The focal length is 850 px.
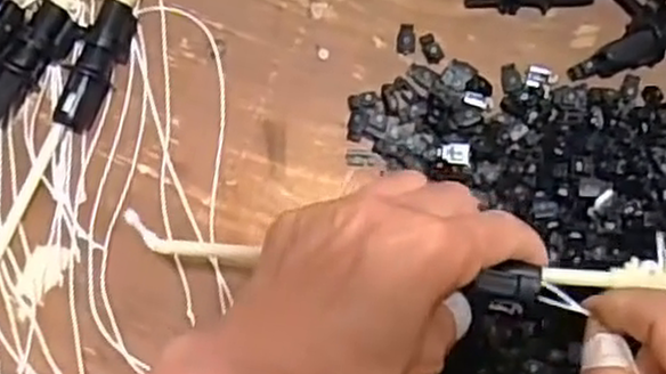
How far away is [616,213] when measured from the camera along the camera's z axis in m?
0.382

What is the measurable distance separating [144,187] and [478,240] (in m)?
0.192

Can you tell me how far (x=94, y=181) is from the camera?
0.422 metres

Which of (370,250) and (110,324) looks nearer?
(370,250)

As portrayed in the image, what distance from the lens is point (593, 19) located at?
1.420 ft

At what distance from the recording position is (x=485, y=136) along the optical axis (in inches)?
16.29

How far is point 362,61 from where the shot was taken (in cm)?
43.2

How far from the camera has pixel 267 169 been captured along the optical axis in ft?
1.381

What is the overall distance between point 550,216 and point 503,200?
0.023 meters

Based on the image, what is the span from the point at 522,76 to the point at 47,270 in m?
0.250

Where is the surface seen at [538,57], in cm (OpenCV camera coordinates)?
(10.5, -6.6, 42.8)

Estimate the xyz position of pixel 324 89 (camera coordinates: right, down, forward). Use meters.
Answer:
(-0.004, -0.049, 0.429)

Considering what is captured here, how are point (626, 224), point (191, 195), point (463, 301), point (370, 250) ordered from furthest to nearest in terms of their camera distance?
point (191, 195) → point (626, 224) → point (463, 301) → point (370, 250)

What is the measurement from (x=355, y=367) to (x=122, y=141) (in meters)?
0.212

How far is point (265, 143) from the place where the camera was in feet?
1.393

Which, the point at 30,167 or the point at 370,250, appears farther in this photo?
the point at 30,167

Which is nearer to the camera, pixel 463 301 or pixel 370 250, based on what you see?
pixel 370 250

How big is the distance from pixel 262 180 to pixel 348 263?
149 mm

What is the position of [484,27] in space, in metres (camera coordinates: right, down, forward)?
(0.078, -0.082, 0.435)

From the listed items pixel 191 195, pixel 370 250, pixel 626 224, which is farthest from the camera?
pixel 191 195

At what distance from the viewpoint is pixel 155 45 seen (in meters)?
0.439

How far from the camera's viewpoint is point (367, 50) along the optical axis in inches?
17.08

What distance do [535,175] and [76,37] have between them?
240 mm
